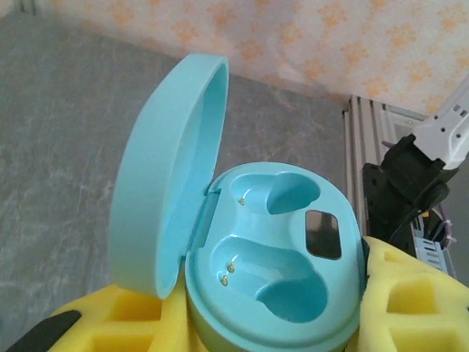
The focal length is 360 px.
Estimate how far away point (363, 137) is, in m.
0.694
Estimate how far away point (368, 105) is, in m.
0.782
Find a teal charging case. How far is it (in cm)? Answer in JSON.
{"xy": [265, 237], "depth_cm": 8.2}
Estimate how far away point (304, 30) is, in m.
0.723
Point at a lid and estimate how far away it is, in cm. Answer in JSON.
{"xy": [168, 165], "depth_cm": 5.2}
